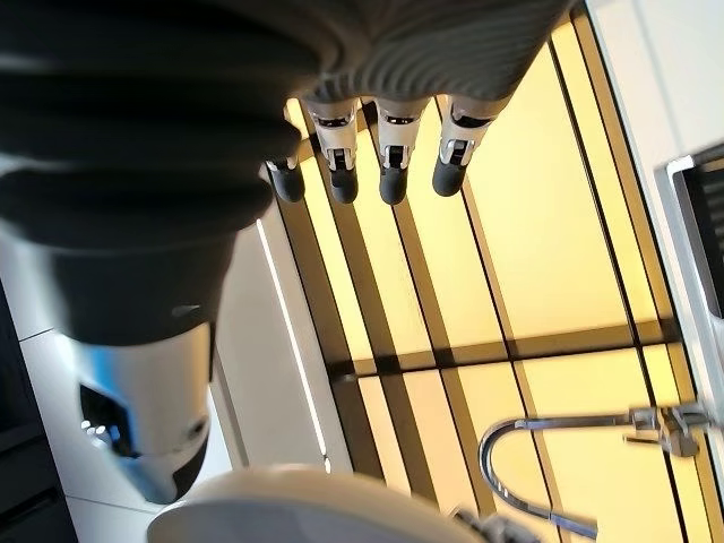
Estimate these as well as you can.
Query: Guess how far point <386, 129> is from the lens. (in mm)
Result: Approximately 142mm
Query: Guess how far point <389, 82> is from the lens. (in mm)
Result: Approximately 77mm
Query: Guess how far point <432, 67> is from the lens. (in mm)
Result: Approximately 73mm
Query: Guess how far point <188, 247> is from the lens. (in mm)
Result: Approximately 59mm
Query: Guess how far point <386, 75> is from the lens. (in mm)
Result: Approximately 74mm
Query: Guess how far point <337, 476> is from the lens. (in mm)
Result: Approximately 176mm
